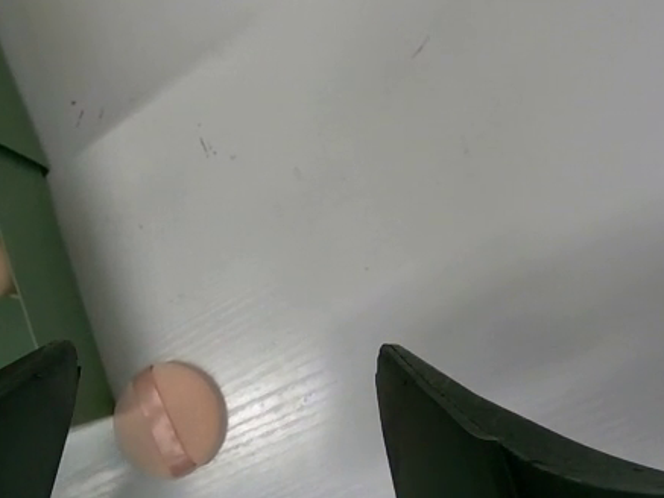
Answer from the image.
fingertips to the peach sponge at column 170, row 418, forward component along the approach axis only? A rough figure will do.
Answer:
About 62 mm
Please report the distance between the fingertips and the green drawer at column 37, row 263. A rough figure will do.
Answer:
About 192 mm
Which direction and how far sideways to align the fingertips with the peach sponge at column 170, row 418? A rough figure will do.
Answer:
Left 34 mm
